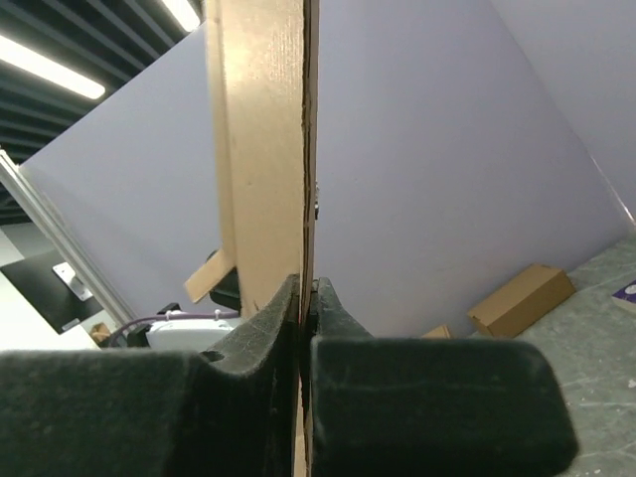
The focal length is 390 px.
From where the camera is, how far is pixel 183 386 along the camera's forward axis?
0.109ft

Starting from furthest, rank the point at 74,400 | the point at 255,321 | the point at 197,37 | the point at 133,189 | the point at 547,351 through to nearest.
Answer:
1. the point at 133,189
2. the point at 197,37
3. the point at 547,351
4. the point at 255,321
5. the point at 74,400

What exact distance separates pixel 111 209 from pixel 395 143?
25.09 inches

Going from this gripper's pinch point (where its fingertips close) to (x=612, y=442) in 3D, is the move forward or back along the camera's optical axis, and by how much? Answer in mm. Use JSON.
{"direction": "forward", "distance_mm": 307}

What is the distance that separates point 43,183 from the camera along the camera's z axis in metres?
0.860

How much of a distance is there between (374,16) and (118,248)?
74.2 cm

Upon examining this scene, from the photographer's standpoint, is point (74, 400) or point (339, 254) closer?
point (74, 400)

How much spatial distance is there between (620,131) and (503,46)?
0.275m

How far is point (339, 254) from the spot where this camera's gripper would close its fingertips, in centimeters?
71.3

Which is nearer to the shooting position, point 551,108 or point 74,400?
point 74,400

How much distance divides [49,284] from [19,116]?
99.14 inches

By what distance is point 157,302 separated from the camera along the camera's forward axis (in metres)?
0.894

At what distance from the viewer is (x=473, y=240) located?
84.4cm

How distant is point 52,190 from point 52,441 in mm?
1026

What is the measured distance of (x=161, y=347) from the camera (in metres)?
0.535

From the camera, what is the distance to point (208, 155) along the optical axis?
2.747ft

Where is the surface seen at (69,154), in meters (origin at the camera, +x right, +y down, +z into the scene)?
(-0.562, -0.178, 0.848)

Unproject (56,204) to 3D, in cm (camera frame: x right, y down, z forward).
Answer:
(-60.3, -7.1, 86.7)

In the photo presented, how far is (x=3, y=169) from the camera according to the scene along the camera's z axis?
82.6cm

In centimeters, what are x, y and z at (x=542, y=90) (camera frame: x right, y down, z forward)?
(44.4, -29.7, 79.4)

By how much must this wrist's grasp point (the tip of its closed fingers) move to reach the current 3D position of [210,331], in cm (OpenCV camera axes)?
(-14.8, 10.9, 36.2)

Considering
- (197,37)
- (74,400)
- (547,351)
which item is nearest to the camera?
(74,400)

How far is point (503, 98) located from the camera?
2.623 feet

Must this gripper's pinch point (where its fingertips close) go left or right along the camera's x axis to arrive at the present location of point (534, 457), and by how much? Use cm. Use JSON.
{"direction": "right", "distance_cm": 1.9}

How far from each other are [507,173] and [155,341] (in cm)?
73.5

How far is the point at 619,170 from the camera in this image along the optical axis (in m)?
0.761

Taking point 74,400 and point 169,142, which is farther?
point 169,142
